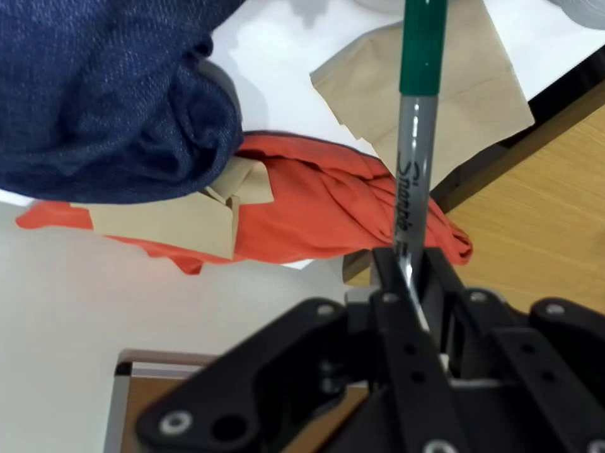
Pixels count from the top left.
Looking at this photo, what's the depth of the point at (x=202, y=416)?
That's 86 mm.

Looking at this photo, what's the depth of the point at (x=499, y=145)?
That's 622 mm.

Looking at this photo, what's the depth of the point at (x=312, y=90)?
That's 474 mm.

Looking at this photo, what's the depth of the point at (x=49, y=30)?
That's 308 mm.

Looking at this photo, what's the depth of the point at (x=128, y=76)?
That's 349 mm.

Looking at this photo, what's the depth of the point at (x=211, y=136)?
That's 436 mm.

